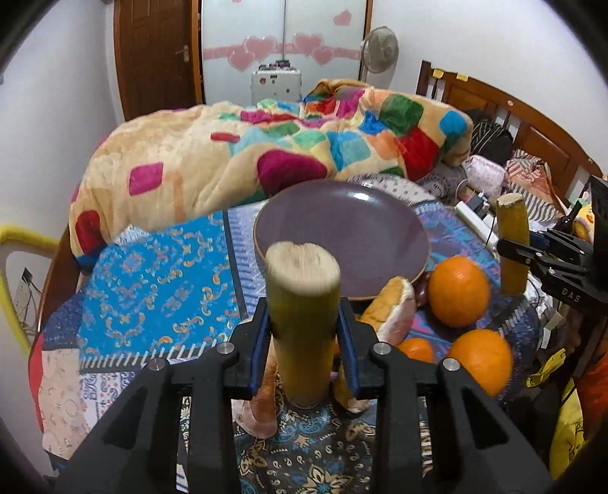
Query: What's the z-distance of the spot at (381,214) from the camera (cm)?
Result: 28.6 cm
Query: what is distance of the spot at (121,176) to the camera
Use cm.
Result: 42.2 cm
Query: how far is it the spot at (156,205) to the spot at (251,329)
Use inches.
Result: 17.5 in
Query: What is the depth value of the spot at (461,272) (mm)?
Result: 164 mm
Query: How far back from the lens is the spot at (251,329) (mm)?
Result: 89 mm
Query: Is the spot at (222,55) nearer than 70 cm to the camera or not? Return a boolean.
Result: false
